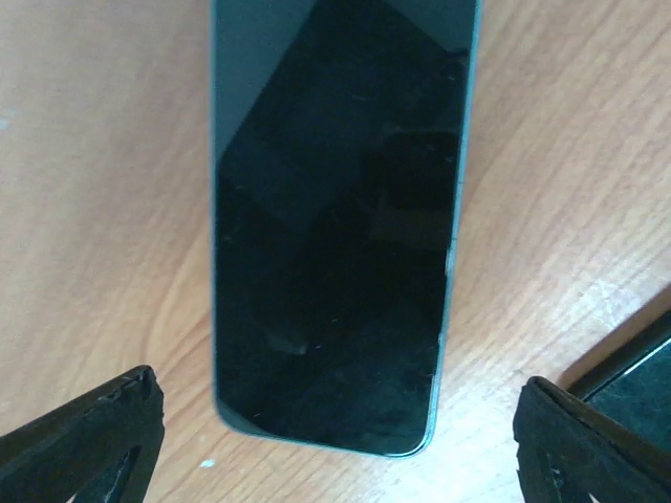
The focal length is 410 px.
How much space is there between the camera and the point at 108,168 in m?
0.133

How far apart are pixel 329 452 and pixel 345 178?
9.2cm

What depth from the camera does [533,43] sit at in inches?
4.32

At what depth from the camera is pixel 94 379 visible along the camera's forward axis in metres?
0.147

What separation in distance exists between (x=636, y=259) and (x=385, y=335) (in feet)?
0.244

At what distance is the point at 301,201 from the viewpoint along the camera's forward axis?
11.6 cm

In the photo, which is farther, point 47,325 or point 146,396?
point 47,325

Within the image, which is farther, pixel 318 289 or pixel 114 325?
pixel 114 325

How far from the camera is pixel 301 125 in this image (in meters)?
0.113

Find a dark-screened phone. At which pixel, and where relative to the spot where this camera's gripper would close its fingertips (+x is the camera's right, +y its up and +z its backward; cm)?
(336, 231), offset (-0.1, 3.8, -2.0)

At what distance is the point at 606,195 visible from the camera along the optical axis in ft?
0.371

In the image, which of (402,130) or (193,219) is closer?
(402,130)

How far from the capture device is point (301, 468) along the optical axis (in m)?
0.141

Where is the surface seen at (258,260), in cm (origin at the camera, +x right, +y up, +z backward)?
(-2.3, -0.3, -12.1)

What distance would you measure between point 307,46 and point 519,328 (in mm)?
101

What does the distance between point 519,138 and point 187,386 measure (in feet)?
0.435

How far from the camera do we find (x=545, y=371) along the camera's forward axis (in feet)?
0.404

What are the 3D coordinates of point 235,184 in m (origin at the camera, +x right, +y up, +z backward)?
(-0.029, 0.019, -0.118)
